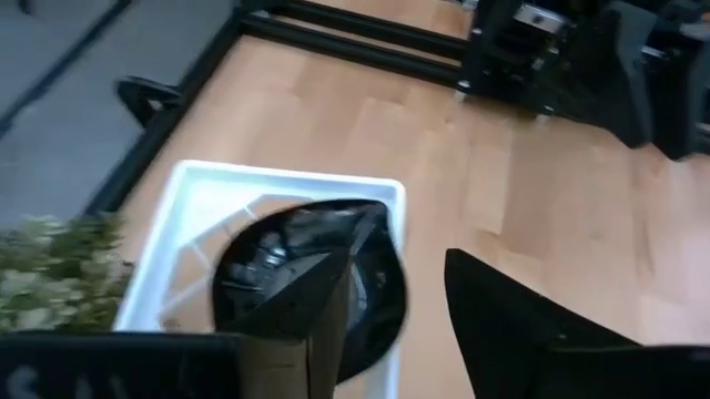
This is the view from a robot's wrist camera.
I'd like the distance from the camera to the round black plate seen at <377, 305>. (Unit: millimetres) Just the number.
164
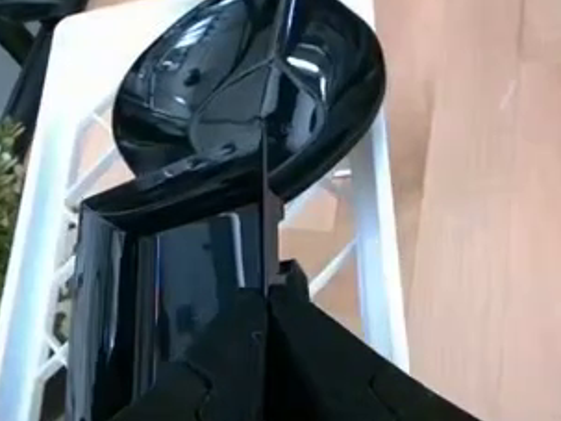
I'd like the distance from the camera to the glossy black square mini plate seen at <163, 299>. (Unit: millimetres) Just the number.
120
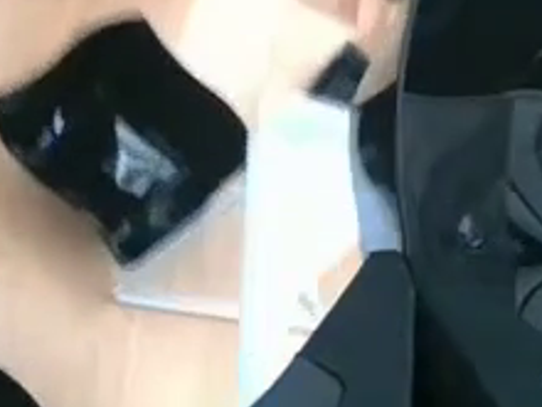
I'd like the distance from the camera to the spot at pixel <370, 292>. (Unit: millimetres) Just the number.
88
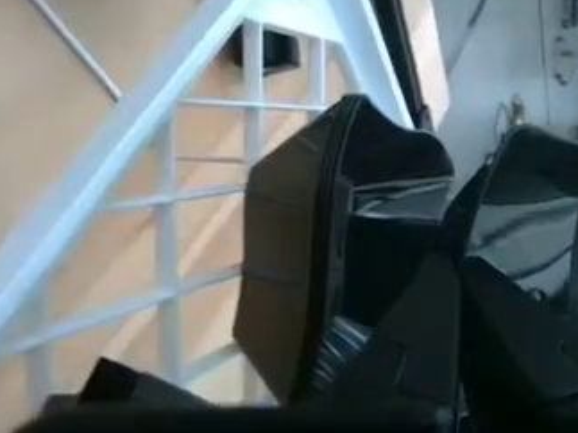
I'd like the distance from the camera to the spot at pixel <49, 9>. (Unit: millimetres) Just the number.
286
